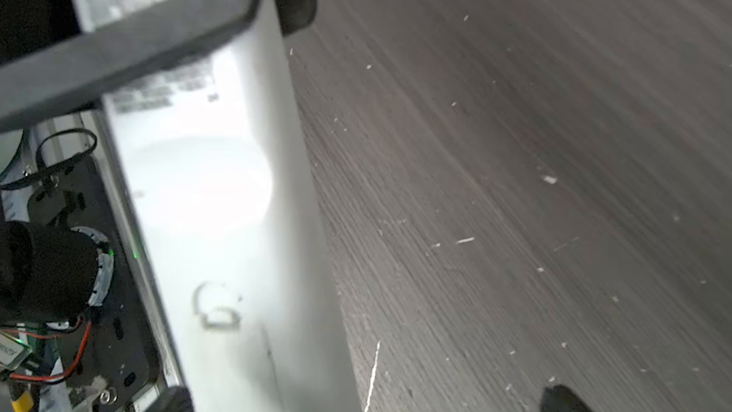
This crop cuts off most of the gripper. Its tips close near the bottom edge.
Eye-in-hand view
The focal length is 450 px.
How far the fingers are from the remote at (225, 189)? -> 2.1 inches.
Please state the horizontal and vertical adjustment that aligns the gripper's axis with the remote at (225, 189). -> Left: 1.2 inches, up: 1.3 inches.
